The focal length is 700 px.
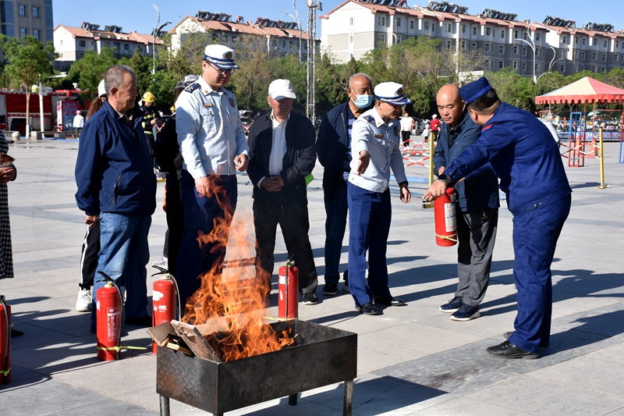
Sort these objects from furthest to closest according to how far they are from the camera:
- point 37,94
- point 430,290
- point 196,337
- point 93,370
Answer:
point 37,94, point 430,290, point 93,370, point 196,337

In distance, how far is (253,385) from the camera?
3.36 metres

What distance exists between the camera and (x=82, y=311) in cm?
612

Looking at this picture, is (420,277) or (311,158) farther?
(420,277)

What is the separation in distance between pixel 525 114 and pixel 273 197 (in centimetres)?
260

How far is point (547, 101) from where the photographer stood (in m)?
25.3

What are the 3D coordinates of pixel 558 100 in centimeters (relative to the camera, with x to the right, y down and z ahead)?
(858, -375, 2439)

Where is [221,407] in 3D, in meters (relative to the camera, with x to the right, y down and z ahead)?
(-0.42, 0.92, 3.23)

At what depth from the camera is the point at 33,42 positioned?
168ft

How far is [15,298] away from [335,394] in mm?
3647

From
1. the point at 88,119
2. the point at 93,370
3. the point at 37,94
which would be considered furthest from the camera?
the point at 37,94

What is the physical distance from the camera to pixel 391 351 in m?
5.09

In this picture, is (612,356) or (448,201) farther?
(448,201)

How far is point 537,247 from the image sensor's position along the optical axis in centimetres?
486

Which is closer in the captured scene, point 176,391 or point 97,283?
point 176,391

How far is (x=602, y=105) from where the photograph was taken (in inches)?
2611

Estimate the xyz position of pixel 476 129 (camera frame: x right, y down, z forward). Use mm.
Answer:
(1415, -679, 6031)

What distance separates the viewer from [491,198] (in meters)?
6.01

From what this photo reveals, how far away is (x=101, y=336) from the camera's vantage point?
15.8ft

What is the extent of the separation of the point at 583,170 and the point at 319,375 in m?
21.7

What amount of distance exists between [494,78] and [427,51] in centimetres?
754

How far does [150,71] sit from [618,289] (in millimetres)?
60221

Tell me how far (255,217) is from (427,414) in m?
3.27
